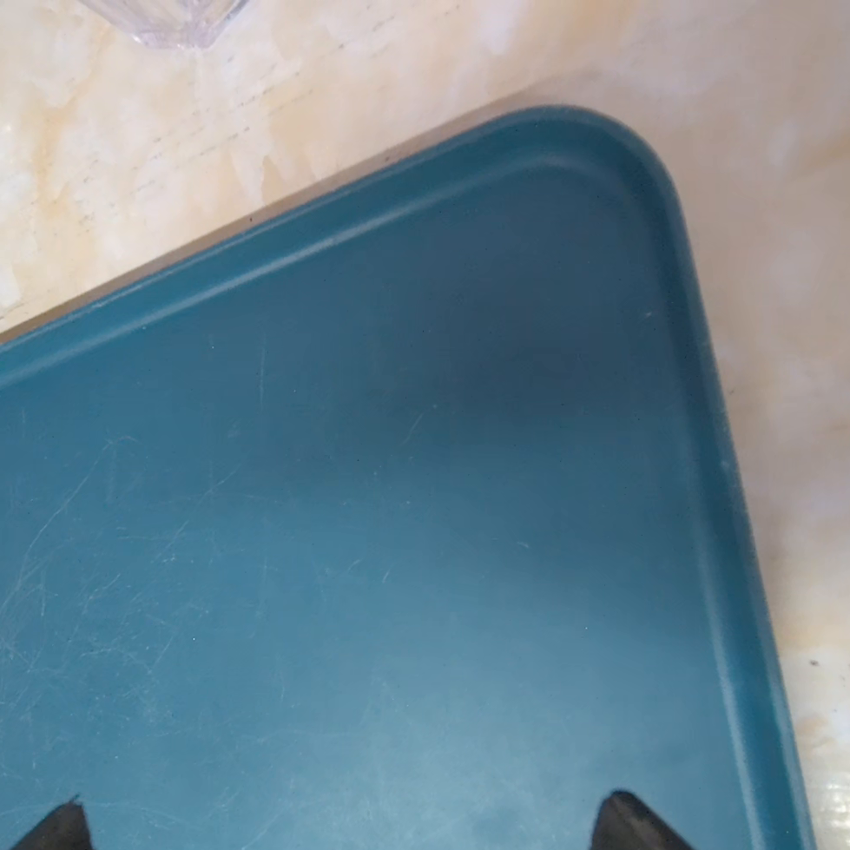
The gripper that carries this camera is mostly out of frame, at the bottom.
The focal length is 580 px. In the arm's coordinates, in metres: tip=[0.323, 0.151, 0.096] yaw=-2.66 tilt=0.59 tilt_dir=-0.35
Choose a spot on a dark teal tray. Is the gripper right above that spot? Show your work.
Dark teal tray: at (288, 566)
Spot straight below the gripper: (467, 680)
Offset right in the picture ≈ -0.059 m
Offset up in the picture ≈ 0.027 m
Picture right, in the arm's axes = (cos(yaw), sin(yaw)) = (cos(-2.66), sin(-2.66)) = (-0.886, -0.463)
Picture up, in the arm's axes = (-sin(yaw), cos(yaw)) = (0.463, -0.886)
Move = offset right * picture right + offset up * picture up = -0.059 * (-0.886, -0.463) + 0.027 * (0.463, -0.886) = (0.065, 0.003) m
New position = tip + move = (0.323, 0.151) + (0.065, 0.003) = (0.388, 0.154) m
Length of the move = sqrt(0.065^2 + 0.003^2) = 0.065 m
Lined up (within 0.02 m)? 0.065 >= 0.02, so no
